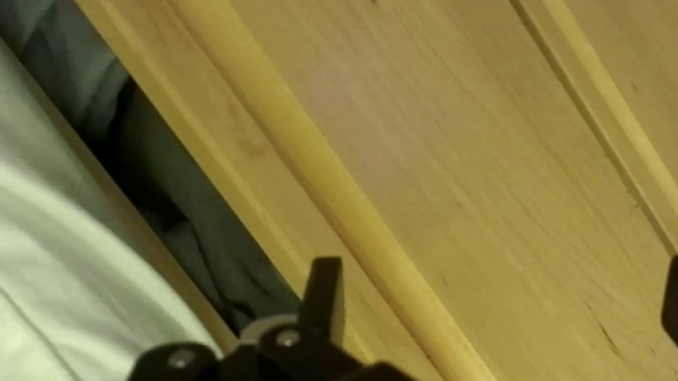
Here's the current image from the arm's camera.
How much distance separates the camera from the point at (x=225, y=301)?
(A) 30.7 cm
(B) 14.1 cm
A
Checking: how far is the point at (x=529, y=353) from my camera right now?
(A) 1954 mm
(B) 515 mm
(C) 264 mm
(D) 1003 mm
C
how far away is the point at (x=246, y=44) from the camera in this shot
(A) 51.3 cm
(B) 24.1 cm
B
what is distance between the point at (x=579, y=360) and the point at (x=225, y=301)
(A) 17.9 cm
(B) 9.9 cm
A
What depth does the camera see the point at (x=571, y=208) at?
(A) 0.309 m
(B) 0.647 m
A
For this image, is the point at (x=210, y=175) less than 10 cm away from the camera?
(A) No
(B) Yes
A
